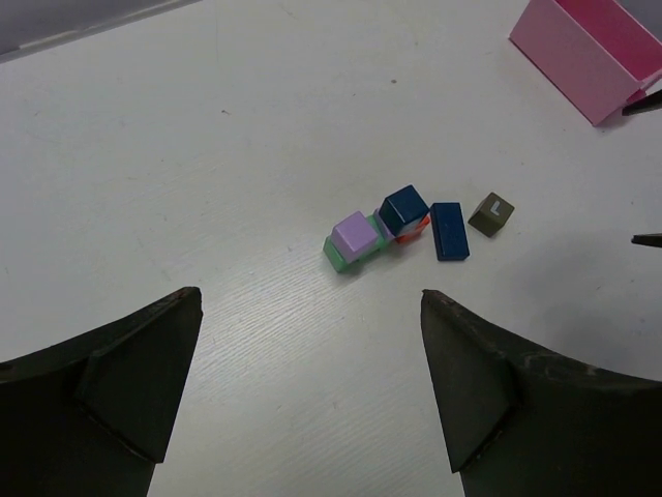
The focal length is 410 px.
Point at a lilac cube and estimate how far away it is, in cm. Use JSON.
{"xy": [353, 235], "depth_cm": 35.0}
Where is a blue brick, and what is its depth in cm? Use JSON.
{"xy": [451, 243], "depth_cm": 40.9}
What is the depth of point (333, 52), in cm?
50.0
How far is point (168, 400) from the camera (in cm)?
12.0
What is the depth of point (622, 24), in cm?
48.3
